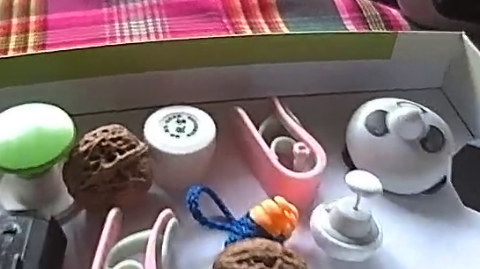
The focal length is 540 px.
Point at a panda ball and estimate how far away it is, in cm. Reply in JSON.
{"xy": [399, 143], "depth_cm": 20.6}
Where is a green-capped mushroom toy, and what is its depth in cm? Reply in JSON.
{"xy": [26, 143], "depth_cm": 17.3}
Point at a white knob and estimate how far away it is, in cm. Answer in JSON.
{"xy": [346, 226], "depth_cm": 17.7}
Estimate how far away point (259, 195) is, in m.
0.205
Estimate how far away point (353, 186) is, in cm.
17.2
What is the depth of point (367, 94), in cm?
25.0
